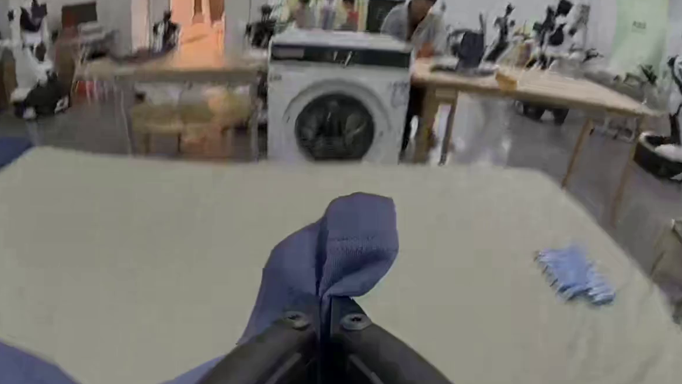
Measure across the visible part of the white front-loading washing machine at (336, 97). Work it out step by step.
Real span ≈ 58.1 cm
Opposite edges: (268, 94), (408, 101)
Apparent span = √((408 - 268)² + (101 - 94)²) = 140 px
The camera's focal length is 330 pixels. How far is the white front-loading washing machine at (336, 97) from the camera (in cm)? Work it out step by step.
Distance = focal length × real span / apparent span = 330 × 58.1 / 140 = 136.9 cm
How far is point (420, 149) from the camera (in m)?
1.503
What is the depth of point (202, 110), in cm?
175.9
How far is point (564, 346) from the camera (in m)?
0.372
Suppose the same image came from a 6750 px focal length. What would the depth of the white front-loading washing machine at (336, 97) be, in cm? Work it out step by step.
Distance = focal length × real span / apparent span = 6750 × 58.1 / 140 = 2801.2 cm
